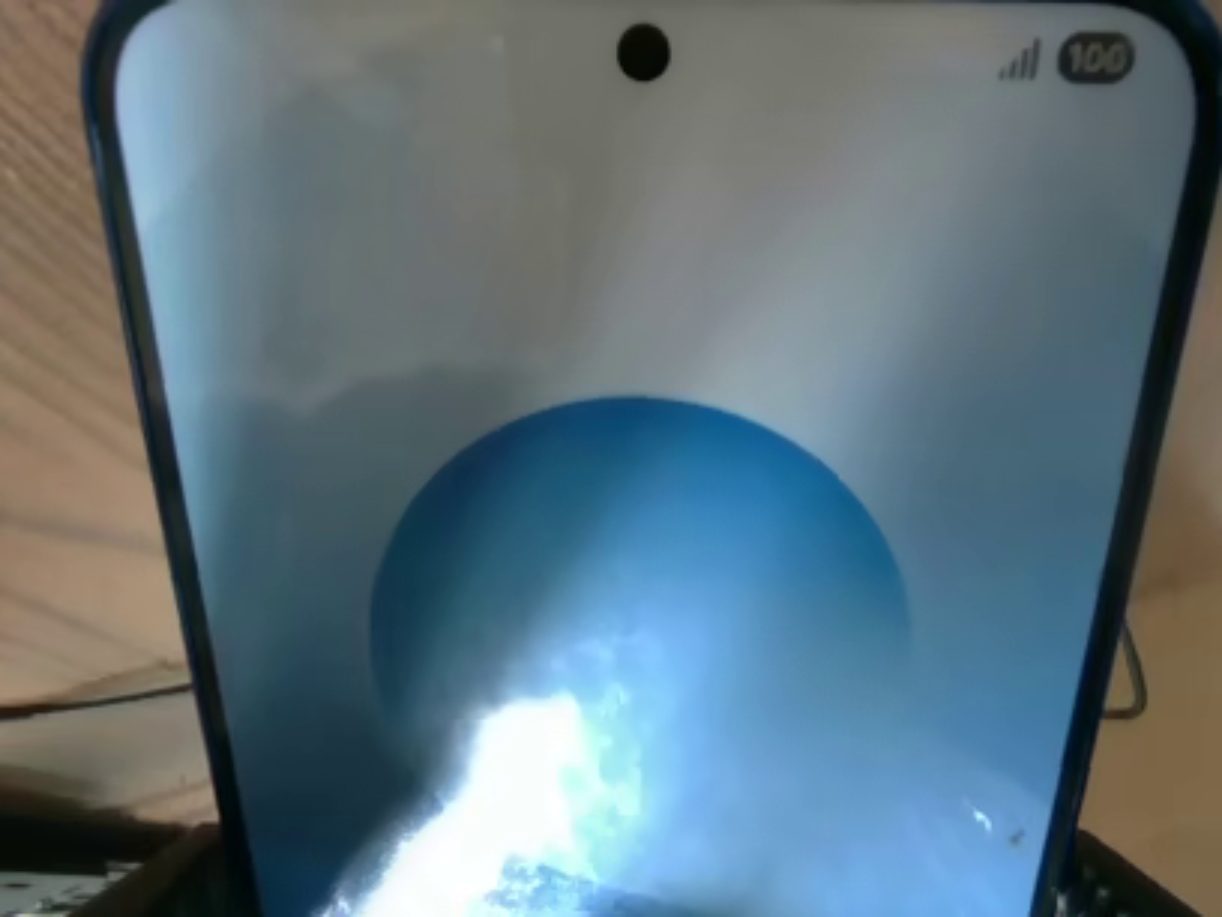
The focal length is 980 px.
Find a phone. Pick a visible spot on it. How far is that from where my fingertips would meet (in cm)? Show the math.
Where the fingertips would meet: pixel (644, 885), depth ≈ 9.5 cm
Phone: pixel (657, 301), depth ≈ 6.8 cm
Forward = object depth - fingertip depth = 6.8 - 9.5 = -2.7 cm
Right of the fingertips ≈ 0.1 cm
Down from the fingertips ≈ -5.0 cm
Distance = √(forward² + right² + down²) = √((-2.7)² + 0.1² + (-5.0)²) = 5.7 cm
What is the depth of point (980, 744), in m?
0.080
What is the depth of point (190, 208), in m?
0.067
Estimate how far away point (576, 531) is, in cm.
7.4
